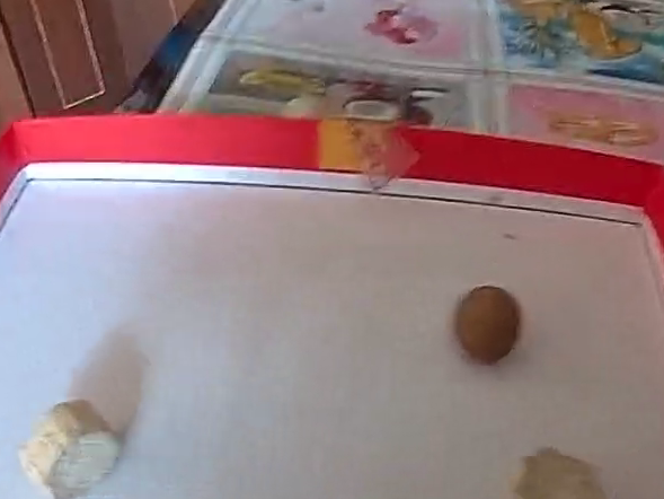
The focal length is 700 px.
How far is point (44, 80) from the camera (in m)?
1.37
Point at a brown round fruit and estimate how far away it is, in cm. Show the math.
Pixel: (485, 313)
Edge pixels: (487, 286), (487, 364)
Apparent size = 364 - 286 = 78 px
Actual size ~ 2.2 cm
Distance from the camera = focal length * actual size / apparent size = 700 * 2.2 / 78 = 19.7 cm
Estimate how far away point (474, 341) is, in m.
0.20
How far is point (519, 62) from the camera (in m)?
0.34
